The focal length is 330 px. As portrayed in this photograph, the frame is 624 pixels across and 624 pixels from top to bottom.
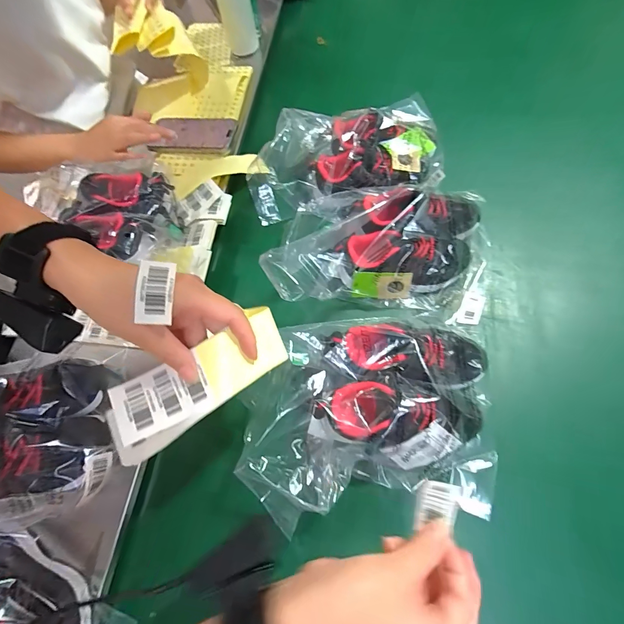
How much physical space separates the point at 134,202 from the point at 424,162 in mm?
446

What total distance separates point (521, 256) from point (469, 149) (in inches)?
11.41

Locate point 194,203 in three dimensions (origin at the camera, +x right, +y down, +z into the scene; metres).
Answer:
(-0.187, -0.173, 0.524)

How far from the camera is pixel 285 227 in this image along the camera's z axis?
0.506 meters

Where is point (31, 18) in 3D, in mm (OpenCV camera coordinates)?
(-400, -420, 471)

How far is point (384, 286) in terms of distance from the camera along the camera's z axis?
45.5cm

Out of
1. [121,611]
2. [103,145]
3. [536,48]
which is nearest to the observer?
[121,611]

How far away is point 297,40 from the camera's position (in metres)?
0.772

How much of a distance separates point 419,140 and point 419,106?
0.445 feet

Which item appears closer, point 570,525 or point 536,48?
point 570,525

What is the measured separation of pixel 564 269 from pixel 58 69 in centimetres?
82.0

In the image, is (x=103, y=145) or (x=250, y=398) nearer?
(x=250, y=398)

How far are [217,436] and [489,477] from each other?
0.334 m

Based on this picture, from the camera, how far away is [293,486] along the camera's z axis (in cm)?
33.5

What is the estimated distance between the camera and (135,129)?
1.655ft

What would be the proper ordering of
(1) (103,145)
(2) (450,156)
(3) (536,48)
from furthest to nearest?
(3) (536,48)
(2) (450,156)
(1) (103,145)

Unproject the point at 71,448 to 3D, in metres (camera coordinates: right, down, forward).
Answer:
(-0.256, 0.145, 0.350)

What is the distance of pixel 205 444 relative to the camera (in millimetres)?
436

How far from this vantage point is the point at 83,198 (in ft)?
1.461

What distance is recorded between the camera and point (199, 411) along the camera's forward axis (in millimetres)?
275

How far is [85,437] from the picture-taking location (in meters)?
0.376

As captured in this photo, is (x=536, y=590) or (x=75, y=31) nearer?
(x=536, y=590)

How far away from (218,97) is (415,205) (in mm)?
431
